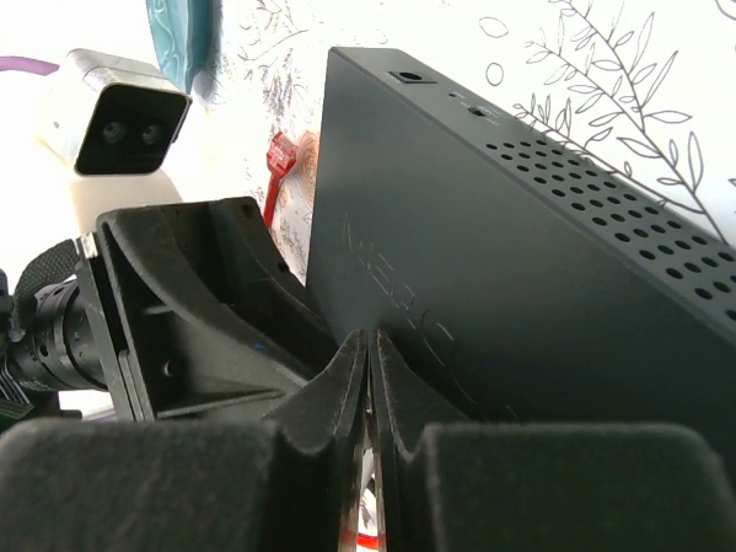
Q: Identify whichever of pixel (353, 312) and pixel (419, 91) lies farther from the camera.
A: pixel (353, 312)
Q: What distance is pixel (122, 364) from the camera at in centimeters?
A: 17.9
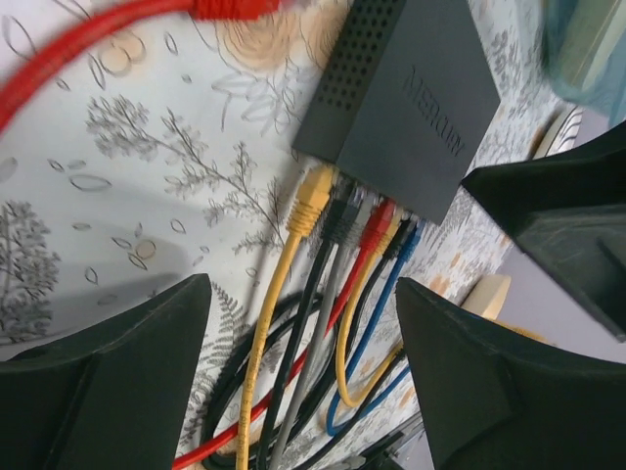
Q: Identify whichever of pixel (18, 213) and pixel (283, 341) lies farther from the camera.
A: pixel (283, 341)
Q: What distance is pixel (283, 195) from the camera at in centimeters?
A: 17.9
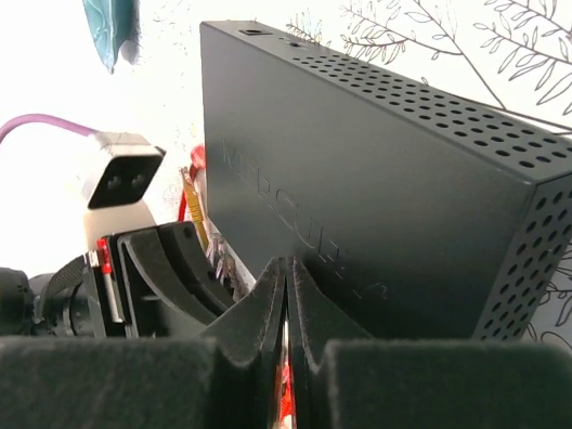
Q: Identify whichever of pixel (360, 141) and pixel (261, 49) lies farther from the camera.
A: pixel (261, 49)
Q: What distance is pixel (431, 312) from the camera at in centimeters?
A: 9.8
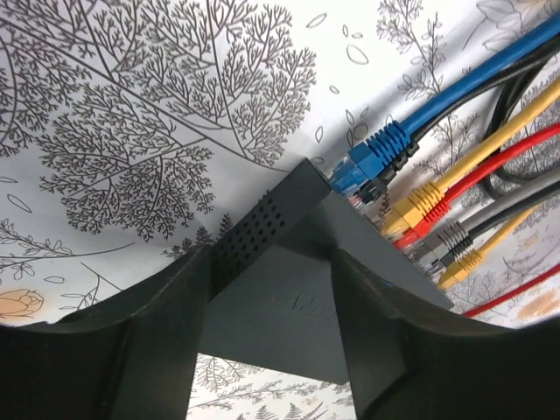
Q: Identify whichever of pixel (24, 286) and pixel (118, 362) lies farther from the camera.
A: pixel (24, 286)
Q: What distance is pixel (150, 192) from the camera at in centimeters?
A: 13.0
